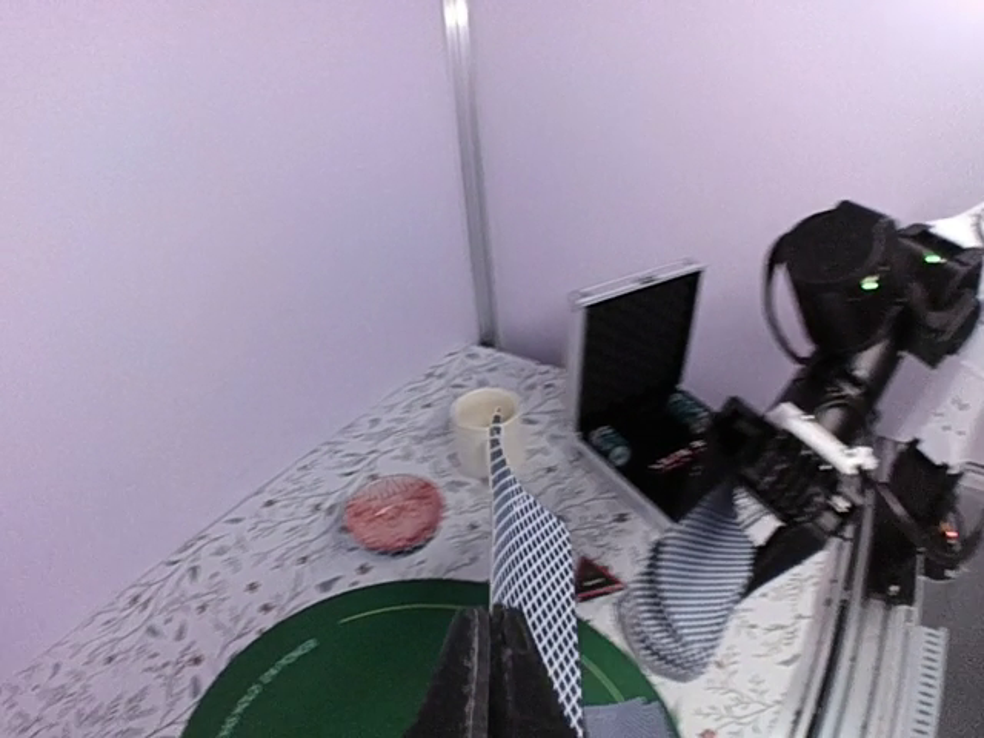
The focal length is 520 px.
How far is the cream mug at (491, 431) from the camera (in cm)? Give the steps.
Physical size ≈ 9.2 cm
Edge pixels: (453, 438), (523, 427)
Size in the image = √((523 − 453)² + (438 − 427)²) = 71 px
Depth = focal length × physical size ÷ size in the image = 520 × 9.2 ÷ 71 = 67.4 cm
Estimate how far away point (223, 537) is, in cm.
61.5
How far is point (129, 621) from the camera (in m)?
0.487
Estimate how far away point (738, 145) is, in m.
0.613
